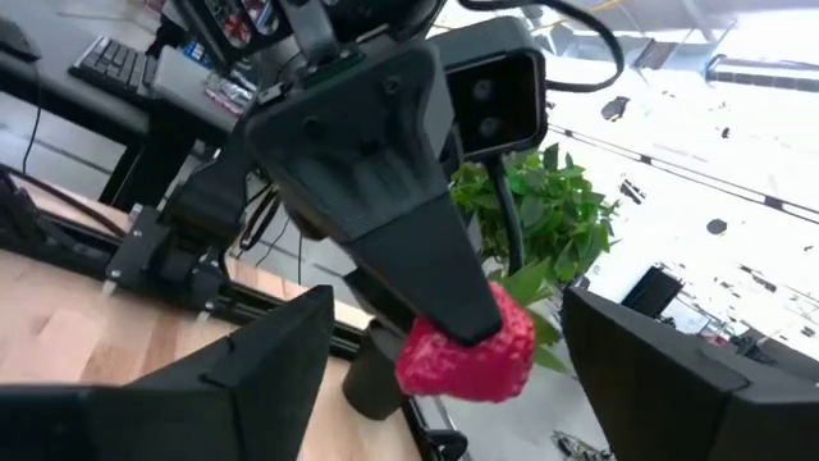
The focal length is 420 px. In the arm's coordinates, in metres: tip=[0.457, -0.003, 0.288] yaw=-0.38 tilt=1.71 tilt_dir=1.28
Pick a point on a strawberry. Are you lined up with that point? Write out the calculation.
Strawberry: at (479, 373)
Going straight down, the gripper lands: below the picture
Error right in the picture ≈ 0.011 m
Error up in the picture ≈ -0.014 m (measured in the arm's xy plane; from this camera angle, the point appears above the landing spot)
Picture right, in the arm's axes = (cos(yaw), sin(yaw)) = (cos(-0.38), sin(-0.38)) = (0.929, -0.371)
Picture up, in the arm's axes = (-sin(yaw), cos(yaw)) = (0.371, 0.929)
Move = error right × picture right + error up × picture up = 0.011 × (0.929, -0.371) + (-0.014) × (0.371, 0.929) = (0.005, -0.017) m
Goal = tip + move = (0.457, -0.003) + (0.005, -0.017) = (0.462, -0.020) m
Distance to move = √(0.005² + (-0.017)²) = 0.018 m
Lined up (within 0.02 m)? 0.018 < 0.02, so yes
